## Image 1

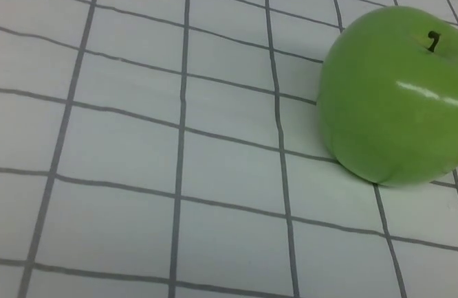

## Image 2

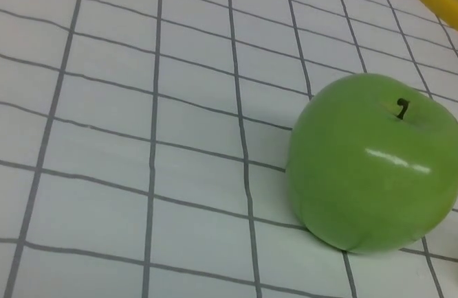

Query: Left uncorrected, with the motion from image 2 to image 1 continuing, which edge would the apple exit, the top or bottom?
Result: Top
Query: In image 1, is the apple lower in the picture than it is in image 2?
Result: No
